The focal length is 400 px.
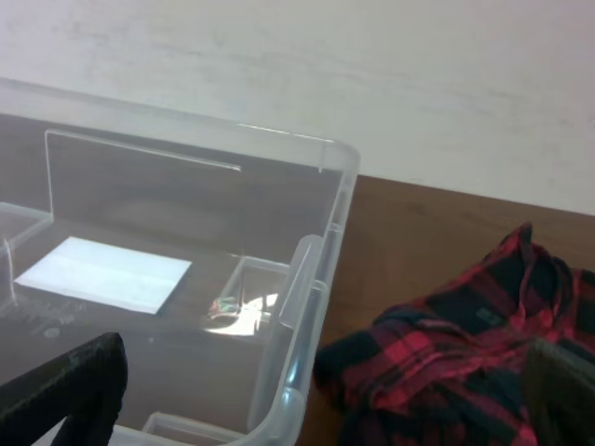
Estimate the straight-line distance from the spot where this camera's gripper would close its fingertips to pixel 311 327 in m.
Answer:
0.067

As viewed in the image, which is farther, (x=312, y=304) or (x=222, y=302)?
(x=222, y=302)

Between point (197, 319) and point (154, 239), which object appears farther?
point (154, 239)

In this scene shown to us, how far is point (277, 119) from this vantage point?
23.01 inches

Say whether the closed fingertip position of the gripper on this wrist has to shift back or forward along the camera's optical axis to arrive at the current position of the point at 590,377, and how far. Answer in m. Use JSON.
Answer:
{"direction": "back", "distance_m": 0.027}

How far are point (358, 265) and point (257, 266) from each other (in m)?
0.105

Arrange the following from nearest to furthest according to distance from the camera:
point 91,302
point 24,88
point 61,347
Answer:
point 61,347
point 91,302
point 24,88

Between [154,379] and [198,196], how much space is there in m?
0.165

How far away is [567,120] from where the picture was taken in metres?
0.525

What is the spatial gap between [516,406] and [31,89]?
0.451 meters

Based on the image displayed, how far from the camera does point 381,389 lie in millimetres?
233

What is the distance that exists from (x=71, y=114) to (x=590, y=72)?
0.603m

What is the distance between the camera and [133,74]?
585mm

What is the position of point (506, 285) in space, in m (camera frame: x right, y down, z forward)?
(0.184, 0.055, 0.343)

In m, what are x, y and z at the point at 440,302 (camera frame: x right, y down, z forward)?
(0.117, 0.065, 0.322)

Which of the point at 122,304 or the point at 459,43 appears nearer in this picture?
the point at 122,304

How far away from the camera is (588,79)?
49.7 centimetres

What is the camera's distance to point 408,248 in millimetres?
454

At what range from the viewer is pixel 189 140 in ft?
1.162

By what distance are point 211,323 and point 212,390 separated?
61 millimetres

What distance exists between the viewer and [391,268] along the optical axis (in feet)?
1.369

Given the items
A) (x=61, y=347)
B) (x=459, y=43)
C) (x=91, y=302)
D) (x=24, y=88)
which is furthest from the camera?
(x=459, y=43)

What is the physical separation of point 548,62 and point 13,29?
730mm

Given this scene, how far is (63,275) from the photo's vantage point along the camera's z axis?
1.136 feet

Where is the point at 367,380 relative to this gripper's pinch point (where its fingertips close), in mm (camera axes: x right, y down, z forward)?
(36, 60, 144)

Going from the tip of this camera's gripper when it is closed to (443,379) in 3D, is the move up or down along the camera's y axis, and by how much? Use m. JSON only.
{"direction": "down", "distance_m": 0.061}

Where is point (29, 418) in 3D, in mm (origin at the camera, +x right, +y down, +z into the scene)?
(-46, 34, 72)
